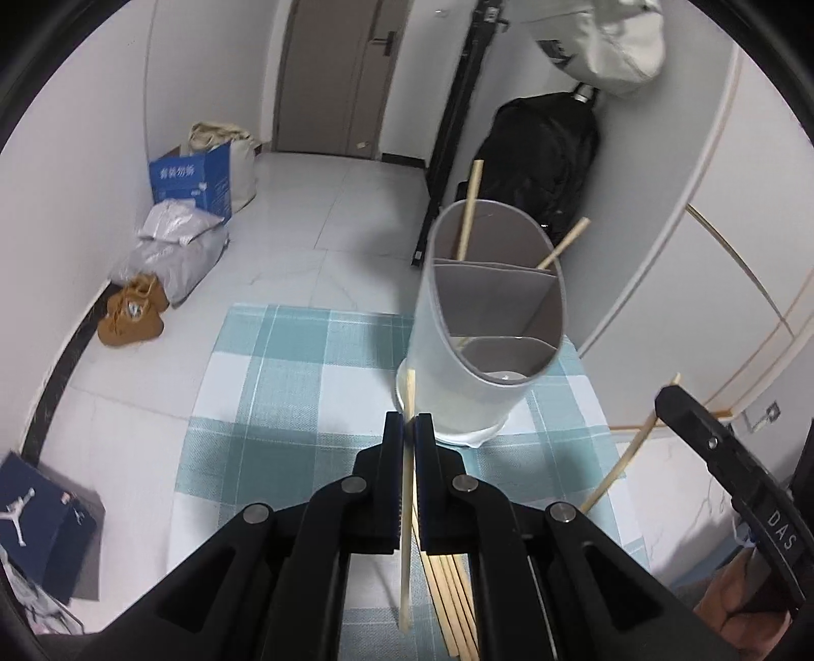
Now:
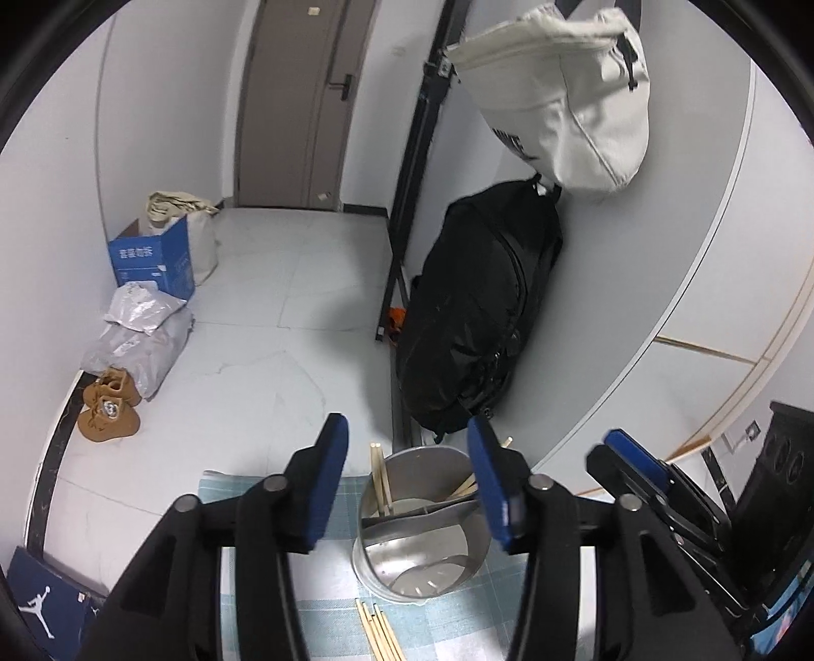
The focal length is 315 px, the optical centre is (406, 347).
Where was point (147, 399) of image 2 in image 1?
[174, 306]
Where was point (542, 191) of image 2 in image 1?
[581, 99]
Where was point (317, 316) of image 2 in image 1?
[354, 241]
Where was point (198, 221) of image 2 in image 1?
[240, 149]
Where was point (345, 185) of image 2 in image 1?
[385, 135]
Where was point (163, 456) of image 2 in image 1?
[183, 358]
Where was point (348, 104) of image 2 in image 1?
[391, 60]
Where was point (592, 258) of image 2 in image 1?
[627, 147]
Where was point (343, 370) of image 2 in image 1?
[378, 288]
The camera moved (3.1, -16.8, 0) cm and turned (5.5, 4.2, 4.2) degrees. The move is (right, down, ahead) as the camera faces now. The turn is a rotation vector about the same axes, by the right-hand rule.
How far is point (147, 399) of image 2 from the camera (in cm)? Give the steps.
In image 1: (174, 306)
Lens distortion: too large to triangulate
Depth: about 75.4 cm
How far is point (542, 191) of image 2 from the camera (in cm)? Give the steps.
In image 1: (581, 99)
Lens distortion: too large to triangulate
Depth: about 40.3 cm
